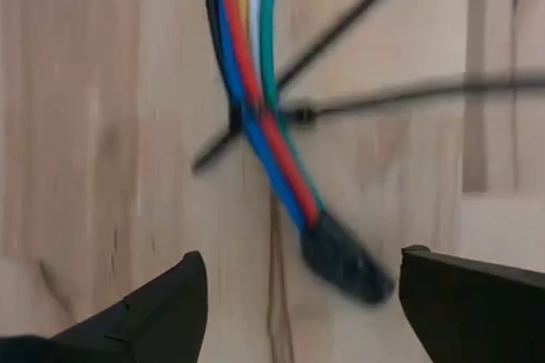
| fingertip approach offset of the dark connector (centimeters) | 2 |
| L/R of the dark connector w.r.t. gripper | right |
